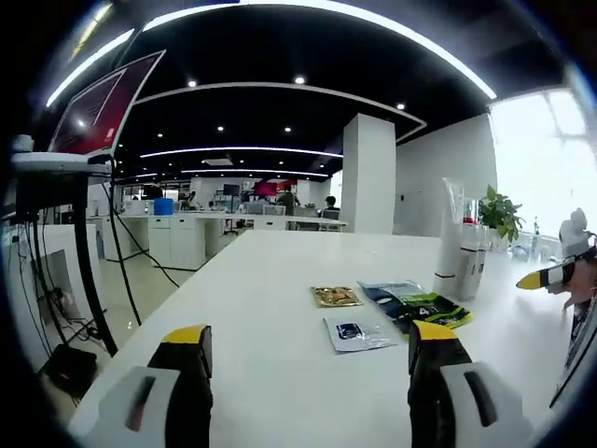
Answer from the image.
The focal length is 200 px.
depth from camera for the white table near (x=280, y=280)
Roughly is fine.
~32 centimeters.
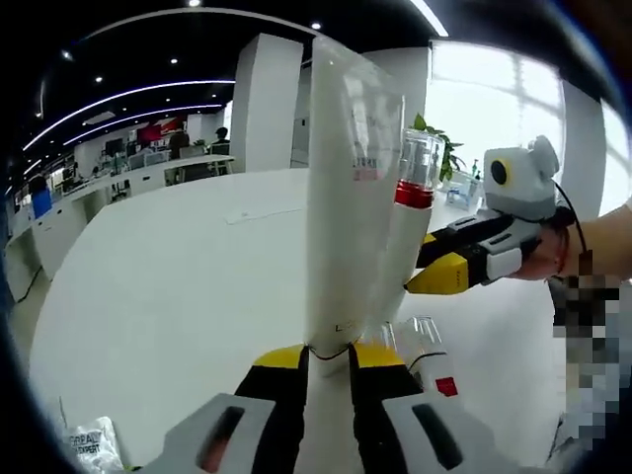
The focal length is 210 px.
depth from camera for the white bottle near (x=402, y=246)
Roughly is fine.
~13 centimeters.
